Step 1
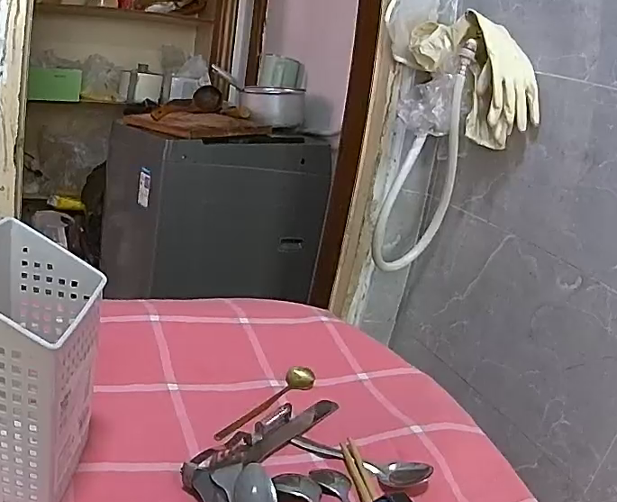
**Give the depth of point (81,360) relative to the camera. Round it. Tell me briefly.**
Around 32 centimeters.

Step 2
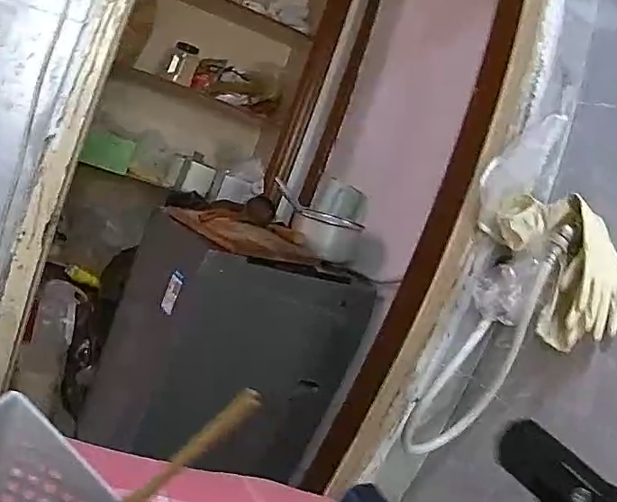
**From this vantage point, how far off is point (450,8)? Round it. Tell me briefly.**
151 centimeters or so.

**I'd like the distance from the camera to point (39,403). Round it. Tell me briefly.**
It's roughly 159 centimeters from the lens.

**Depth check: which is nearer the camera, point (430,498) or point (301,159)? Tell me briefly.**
Point (430,498) is closer to the camera.

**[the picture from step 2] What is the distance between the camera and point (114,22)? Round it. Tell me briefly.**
I'd estimate 69 centimeters.

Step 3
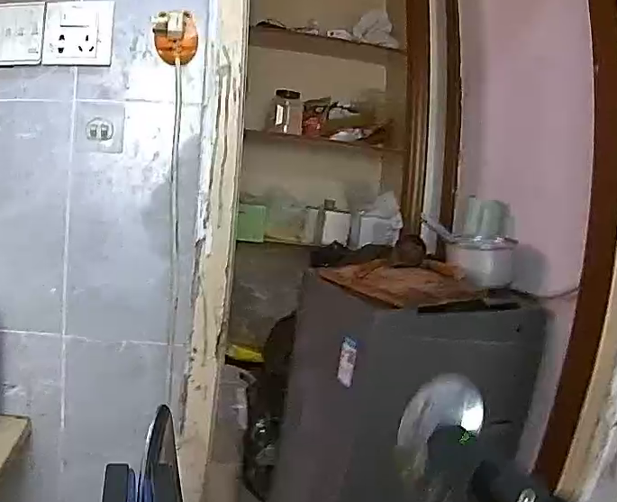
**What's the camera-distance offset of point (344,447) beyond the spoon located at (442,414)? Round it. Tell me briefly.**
Point (344,447) is 100 centimeters farther back.

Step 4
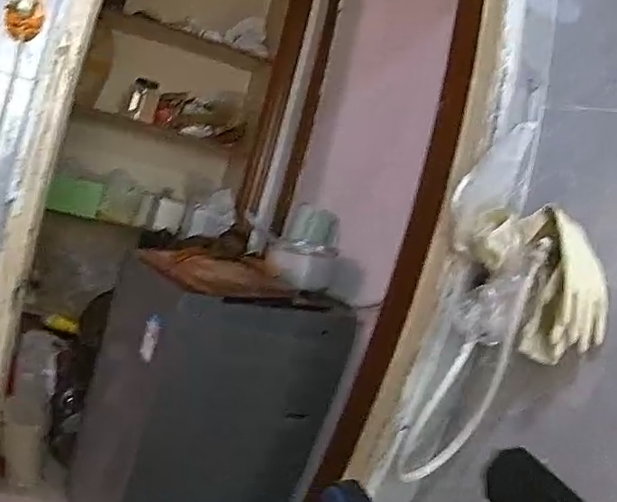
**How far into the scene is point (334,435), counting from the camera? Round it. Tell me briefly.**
It's roughly 110 centimeters from the lens.

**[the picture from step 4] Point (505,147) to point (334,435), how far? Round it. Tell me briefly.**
approx 66 centimeters

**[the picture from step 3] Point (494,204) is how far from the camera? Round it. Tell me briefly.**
Its depth is about 156 centimeters.

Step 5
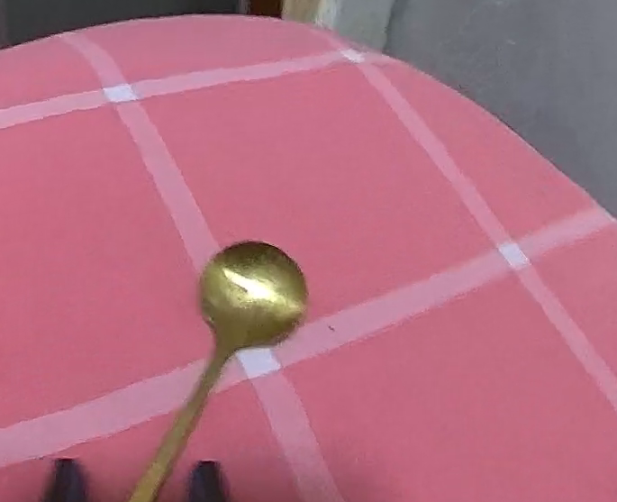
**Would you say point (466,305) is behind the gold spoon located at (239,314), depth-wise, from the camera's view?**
Yes

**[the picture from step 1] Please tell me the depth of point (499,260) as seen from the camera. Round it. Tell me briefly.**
That's 99 centimeters.

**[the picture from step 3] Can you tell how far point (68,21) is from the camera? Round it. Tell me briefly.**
It's 59 centimeters away.

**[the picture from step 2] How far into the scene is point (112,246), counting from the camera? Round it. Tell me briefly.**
Roughly 196 centimeters from the viewpoint.

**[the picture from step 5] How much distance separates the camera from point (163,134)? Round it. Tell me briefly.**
Depth: 17 centimeters.

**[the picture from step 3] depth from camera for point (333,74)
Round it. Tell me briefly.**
Roughly 208 centimeters.

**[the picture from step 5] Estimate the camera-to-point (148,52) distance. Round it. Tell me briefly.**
Close to 20 centimeters.

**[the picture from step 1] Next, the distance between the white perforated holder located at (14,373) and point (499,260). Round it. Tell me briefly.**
Roughly 90 centimeters.

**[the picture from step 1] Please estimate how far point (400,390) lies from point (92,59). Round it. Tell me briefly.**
Roughly 193 centimeters in a straight line.

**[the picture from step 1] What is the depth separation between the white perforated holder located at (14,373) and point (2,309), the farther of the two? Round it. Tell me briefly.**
9 centimeters more distance.

